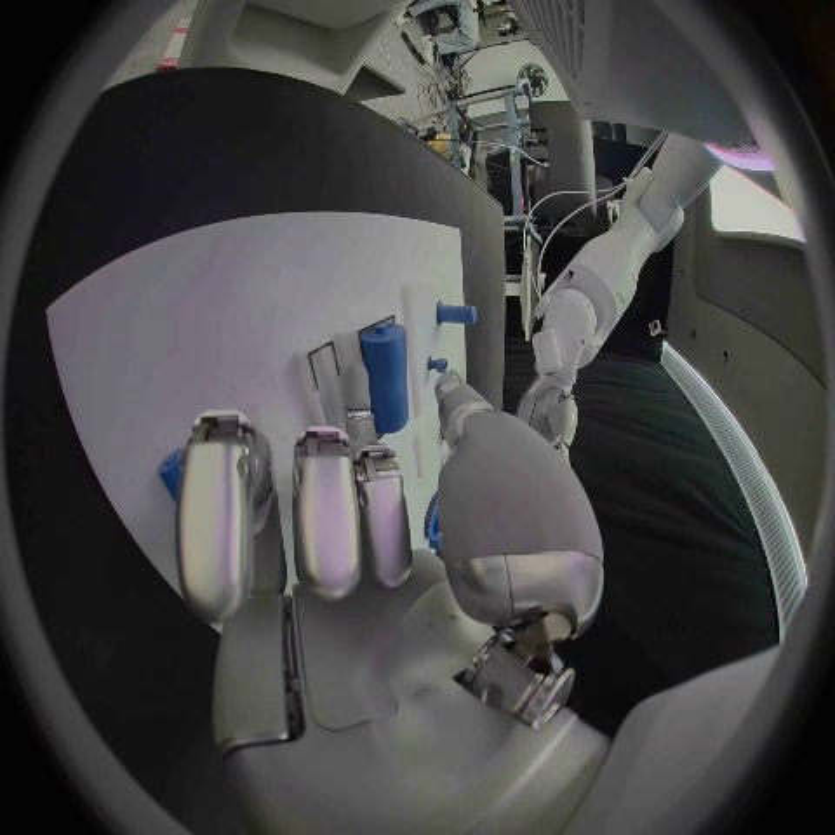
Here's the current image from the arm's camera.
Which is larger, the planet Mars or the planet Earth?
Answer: Earth
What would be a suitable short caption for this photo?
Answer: Robot hand reaching over blue parts
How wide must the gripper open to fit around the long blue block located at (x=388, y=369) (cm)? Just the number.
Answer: 2.6
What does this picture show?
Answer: A fisheye view from a robot's wrist shows its silver and grey hand reaching over a white surface with blue cylindrical parts, with a white robotic arm and cluttered equipment in the background.
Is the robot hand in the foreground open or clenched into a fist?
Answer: Open
